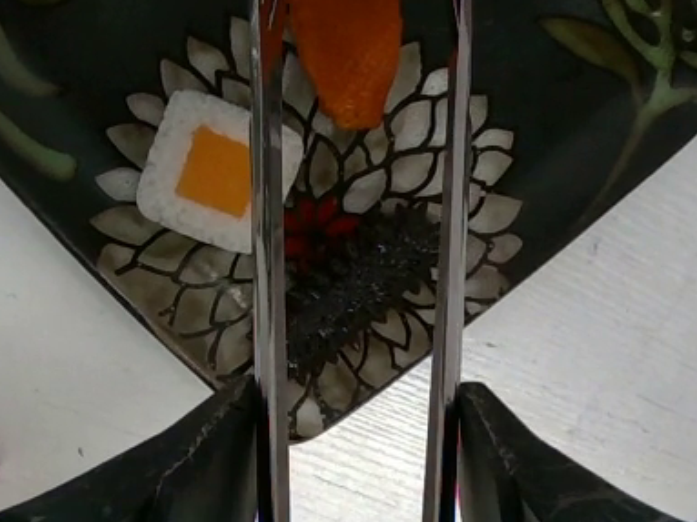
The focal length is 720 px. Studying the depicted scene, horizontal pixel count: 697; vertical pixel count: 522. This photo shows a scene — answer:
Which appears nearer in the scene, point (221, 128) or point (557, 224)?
point (221, 128)

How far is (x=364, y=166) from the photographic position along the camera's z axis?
0.775ft

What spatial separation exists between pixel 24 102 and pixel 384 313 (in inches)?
4.92

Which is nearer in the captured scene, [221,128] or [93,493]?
[93,493]

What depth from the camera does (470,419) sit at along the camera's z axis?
12.1cm

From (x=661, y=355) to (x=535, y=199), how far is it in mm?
88

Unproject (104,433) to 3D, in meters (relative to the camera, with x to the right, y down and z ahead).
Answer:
(-0.087, 0.062, 0.257)

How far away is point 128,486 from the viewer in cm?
8.8

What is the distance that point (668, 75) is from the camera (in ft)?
0.74

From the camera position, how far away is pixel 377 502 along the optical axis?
0.888 feet

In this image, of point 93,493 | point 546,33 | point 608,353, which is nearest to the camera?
point 93,493

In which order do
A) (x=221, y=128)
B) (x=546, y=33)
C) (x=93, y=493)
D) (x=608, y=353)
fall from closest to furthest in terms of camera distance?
(x=93, y=493) → (x=221, y=128) → (x=546, y=33) → (x=608, y=353)

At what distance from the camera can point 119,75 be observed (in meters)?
0.22

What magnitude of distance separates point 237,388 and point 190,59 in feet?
0.41

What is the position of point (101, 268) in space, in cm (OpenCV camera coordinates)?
(-7.4, 0.3, 21.9)

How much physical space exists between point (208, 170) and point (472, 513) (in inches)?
5.13

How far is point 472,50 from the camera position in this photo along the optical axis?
23.0 centimetres

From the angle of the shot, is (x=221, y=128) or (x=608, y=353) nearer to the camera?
(x=221, y=128)

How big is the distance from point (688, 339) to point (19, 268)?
0.799ft

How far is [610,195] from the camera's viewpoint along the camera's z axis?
22.9 centimetres

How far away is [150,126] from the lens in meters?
0.23

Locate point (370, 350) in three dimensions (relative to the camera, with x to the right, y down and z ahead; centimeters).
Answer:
(0.7, 3.0, 23.6)

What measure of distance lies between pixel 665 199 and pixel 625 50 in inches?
2.33
